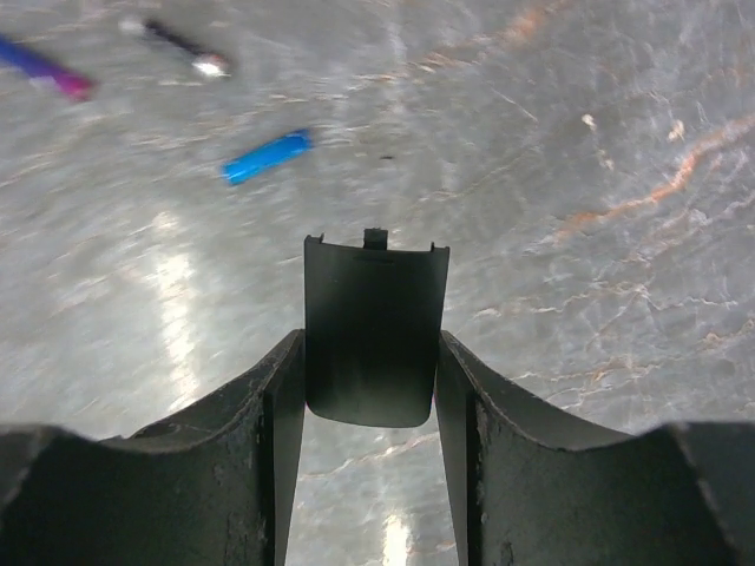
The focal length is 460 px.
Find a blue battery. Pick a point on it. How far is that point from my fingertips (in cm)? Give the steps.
Where the fingertips would meet: at (368, 340), depth ≈ 14.9 cm
Blue battery: at (291, 144), depth ≈ 21.0 cm
Ahead = object depth - fingertip depth = 21.0 - 14.9 = 6.1 cm
Right of the fingertips ≈ -3.6 cm
Down from the fingertips ≈ -8.2 cm
Distance = √(ahead² + right² + down²) = √(6.1² + (-3.6)² + (-8.2)²) = 10.8 cm
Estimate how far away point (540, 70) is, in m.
0.222
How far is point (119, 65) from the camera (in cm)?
20.5
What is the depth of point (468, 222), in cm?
23.4
